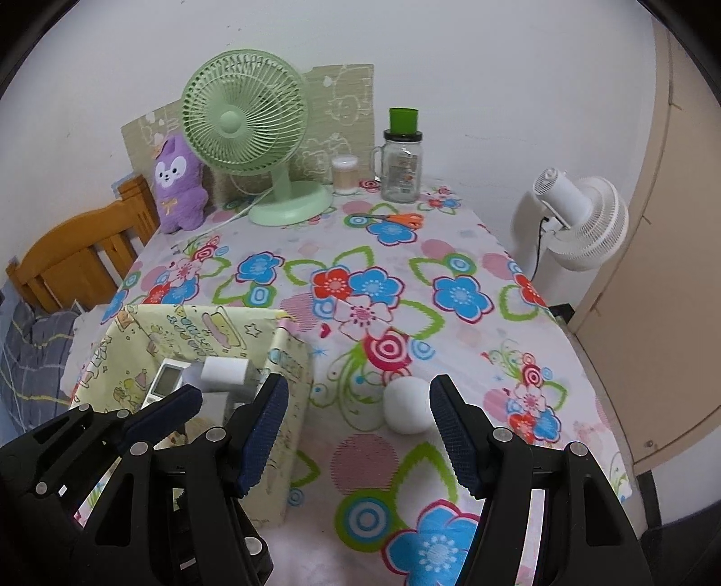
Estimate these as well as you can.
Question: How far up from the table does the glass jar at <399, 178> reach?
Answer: Approx. 13 cm

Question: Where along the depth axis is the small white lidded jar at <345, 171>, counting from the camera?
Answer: Approx. 52 cm

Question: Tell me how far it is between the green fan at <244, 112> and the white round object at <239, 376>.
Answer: Approx. 34 cm

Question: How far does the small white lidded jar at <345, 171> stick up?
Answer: Approx. 7 cm

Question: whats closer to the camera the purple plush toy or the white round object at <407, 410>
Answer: The white round object

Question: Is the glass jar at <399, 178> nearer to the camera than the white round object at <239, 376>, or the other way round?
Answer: The white round object

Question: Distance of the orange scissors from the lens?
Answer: Approx. 46 cm

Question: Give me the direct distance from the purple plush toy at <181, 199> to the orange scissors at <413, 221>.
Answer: Approx. 47 cm

